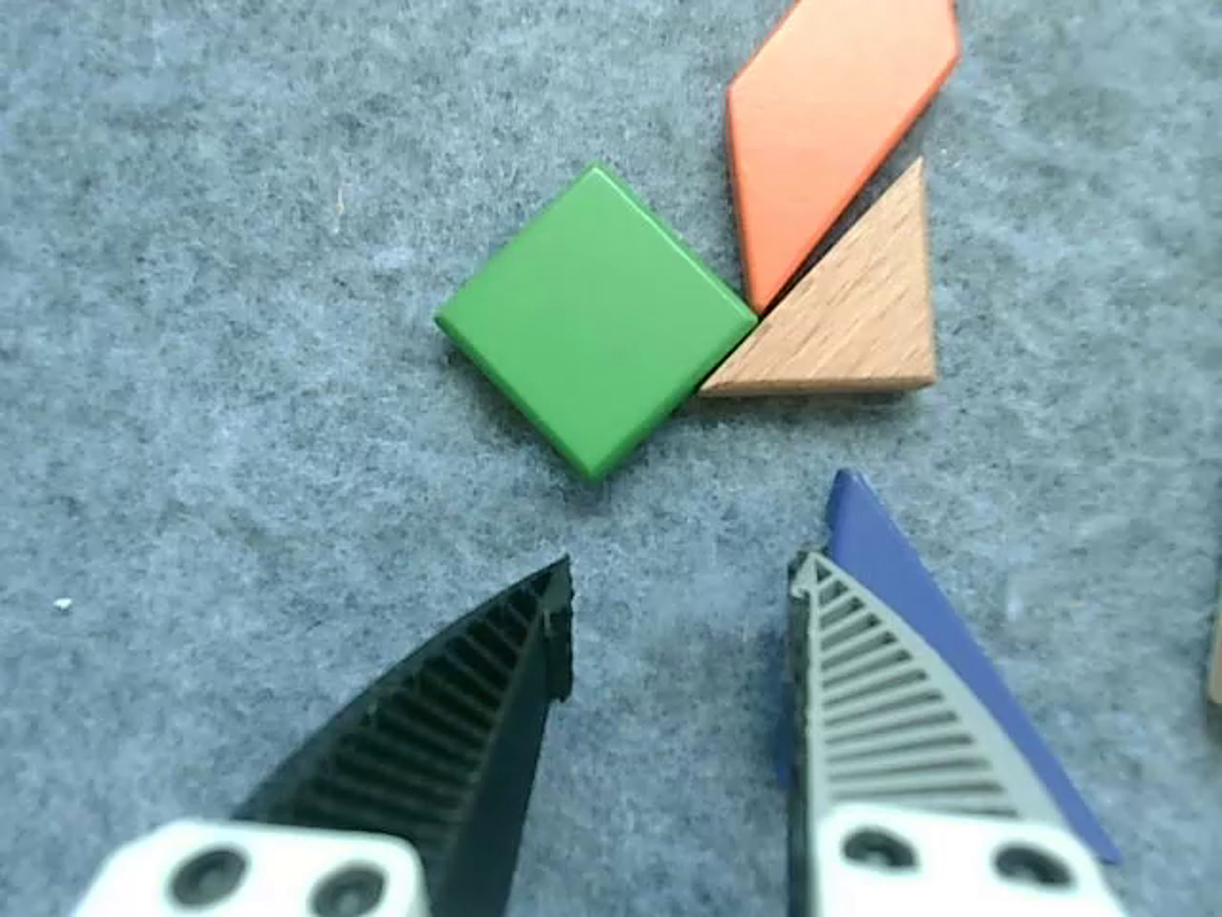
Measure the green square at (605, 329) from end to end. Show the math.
Actual size ≈ 3.5 cm
Edges: (516, 237), (677, 403)
Apparent size = √((677 − 516)² + (403 − 237)²) = 231 px
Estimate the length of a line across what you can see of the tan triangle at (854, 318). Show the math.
Actual size ≈ 2.4 cm
Edges: (808, 274), (924, 385)
Apparent size = √((924 − 808)² + (385 − 274)²) = 161 px
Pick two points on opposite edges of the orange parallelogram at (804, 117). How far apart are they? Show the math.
Actual size ≈ 2.5 cm
Edges: (742, 69), (873, 171)
Apparent size = √((873 − 742)² + (171 − 69)²) = 166 px
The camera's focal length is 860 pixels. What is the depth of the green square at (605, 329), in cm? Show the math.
Distance from the camera = focal length × actual size / apparent size = 860 × 3.5 / 231 = 13.0 cm
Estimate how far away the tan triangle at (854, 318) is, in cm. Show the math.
Distance from the camera = focal length × actual size / apparent size = 860 × 2.4 / 161 = 12.8 cm
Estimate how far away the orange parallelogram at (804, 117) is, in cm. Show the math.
Distance from the camera = focal length × actual size / apparent size = 860 × 2.5 / 166 = 13.0 cm
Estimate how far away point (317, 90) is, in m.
0.142
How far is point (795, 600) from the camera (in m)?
0.113
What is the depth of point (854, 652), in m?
0.100
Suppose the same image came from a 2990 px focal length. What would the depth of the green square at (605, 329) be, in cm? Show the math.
Distance from the camera = focal length × actual size / apparent size = 2990 × 3.5 / 231 = 45.3 cm
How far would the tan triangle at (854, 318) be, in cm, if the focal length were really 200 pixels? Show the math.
Distance from the camera = focal length × actual size / apparent size = 200 × 2.4 / 161 = 3.0 cm
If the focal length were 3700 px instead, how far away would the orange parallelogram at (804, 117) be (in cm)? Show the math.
Distance from the camera = focal length × actual size / apparent size = 3700 × 2.5 / 166 = 55.7 cm
